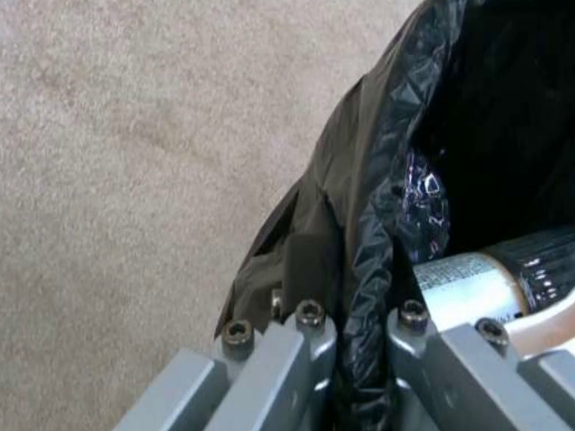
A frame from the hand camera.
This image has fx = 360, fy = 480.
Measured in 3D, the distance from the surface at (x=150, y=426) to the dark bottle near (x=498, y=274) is 5.4 inches.
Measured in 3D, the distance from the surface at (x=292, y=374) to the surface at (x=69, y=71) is 17.7 inches.
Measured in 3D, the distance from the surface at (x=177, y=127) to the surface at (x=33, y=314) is 8.7 inches.
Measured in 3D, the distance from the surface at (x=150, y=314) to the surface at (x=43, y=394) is 4.1 inches.
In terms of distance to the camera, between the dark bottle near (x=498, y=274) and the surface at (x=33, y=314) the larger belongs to the surface at (x=33, y=314).
